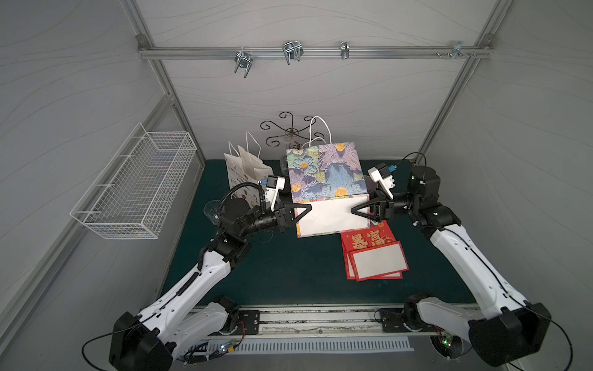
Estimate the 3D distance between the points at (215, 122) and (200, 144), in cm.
17.8
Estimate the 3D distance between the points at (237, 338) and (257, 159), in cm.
60.7
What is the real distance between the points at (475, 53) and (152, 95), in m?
1.191
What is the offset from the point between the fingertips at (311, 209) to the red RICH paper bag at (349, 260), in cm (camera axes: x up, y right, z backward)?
-22.6, 15.5, -24.6
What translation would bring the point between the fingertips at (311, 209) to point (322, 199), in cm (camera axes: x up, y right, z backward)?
2.8, 3.1, 0.3
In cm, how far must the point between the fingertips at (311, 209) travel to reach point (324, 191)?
6.1
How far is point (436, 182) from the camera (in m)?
0.534
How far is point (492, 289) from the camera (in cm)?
42.0
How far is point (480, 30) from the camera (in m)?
0.802
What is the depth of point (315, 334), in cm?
73.3
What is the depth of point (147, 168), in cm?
77.0
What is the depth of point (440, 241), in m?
0.509
